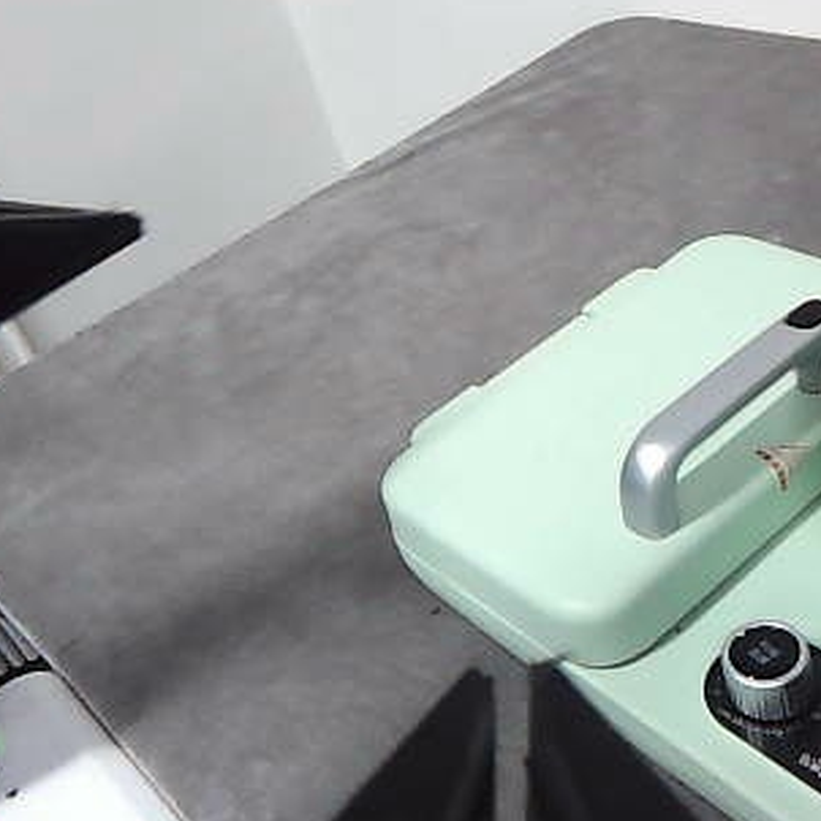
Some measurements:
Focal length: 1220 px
I'm wondering whether the knob at [765, 661] is less wide than 2.6 inches. (Y/N)
Y.
Depth reading at the knob at [765, 661] (inches)? No need to be exact.
That's 18 inches.
